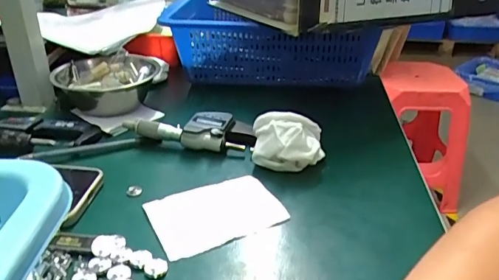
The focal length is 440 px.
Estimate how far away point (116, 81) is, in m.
0.535
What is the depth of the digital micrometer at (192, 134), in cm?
46.7
